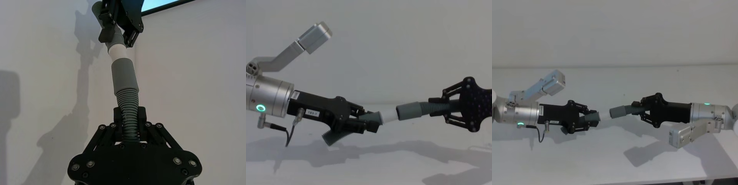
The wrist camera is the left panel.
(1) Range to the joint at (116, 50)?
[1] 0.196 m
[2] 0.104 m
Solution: 1
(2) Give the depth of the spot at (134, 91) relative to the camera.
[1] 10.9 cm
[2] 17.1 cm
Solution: 2
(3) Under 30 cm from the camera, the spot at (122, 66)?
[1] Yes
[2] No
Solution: 1
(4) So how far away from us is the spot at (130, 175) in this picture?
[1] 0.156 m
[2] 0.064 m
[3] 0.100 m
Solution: 3
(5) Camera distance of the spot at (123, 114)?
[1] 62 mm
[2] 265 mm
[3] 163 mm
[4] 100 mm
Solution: 3
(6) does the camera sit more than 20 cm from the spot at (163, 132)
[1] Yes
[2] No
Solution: 2
